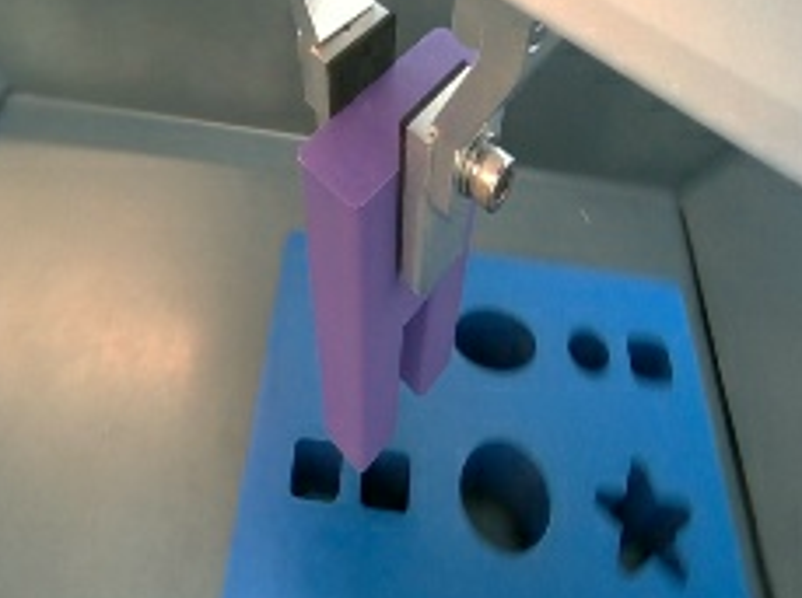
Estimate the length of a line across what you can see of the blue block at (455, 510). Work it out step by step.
Real size ≈ 23.1 cm
Endpoints: (239, 510), (730, 510)
Apparent size = 730 − 239 = 491 px
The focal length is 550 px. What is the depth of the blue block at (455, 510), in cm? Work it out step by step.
Depth = focal length × real size ÷ apparent size = 550 × 23.1 ÷ 491 = 25.9 cm
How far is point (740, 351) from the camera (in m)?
0.337
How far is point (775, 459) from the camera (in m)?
0.305
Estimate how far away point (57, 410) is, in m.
0.319
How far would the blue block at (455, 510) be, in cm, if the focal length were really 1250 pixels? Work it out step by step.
Depth = focal length × real size ÷ apparent size = 1250 × 23.1 ÷ 491 = 58.8 cm
